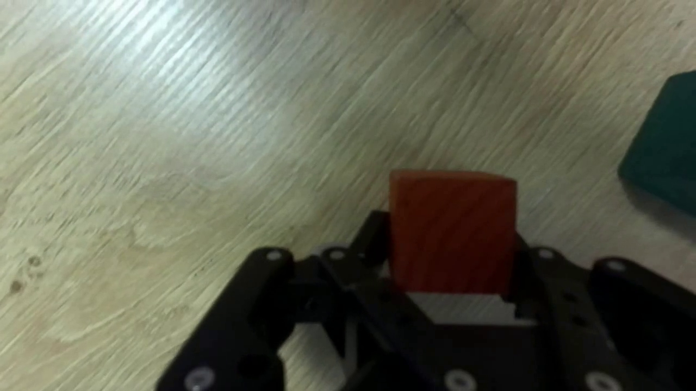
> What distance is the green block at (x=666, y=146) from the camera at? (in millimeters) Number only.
161
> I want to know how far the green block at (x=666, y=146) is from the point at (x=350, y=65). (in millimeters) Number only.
131
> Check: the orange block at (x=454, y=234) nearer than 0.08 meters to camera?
Nope
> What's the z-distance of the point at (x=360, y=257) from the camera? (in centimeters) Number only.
12.4
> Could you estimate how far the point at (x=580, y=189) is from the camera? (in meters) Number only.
0.177
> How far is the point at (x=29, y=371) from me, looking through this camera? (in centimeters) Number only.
15.3
